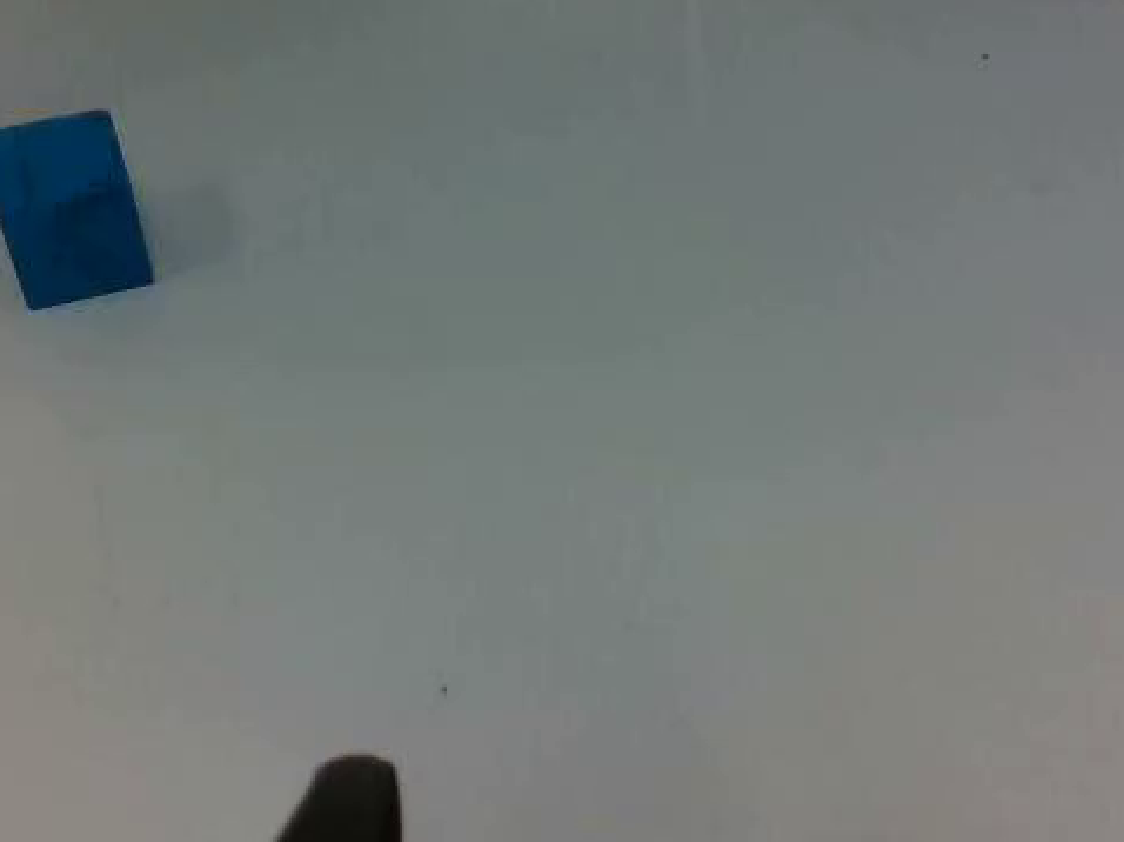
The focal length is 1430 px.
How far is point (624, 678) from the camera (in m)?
0.44
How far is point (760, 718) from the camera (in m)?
0.43
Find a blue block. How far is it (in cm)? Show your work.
Position in the image: (69, 210)
Edge pixels: (43, 118), (88, 298)
Span in pixels = sqrt((88 - 43)^2 + (298 - 118)^2) = 186 px
Actual span: about 6.8 cm
Distance from the camera = focal length * actual span / span in pixels = 1430 * 6.8 / 186 = 52.3 cm
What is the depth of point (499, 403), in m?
0.52
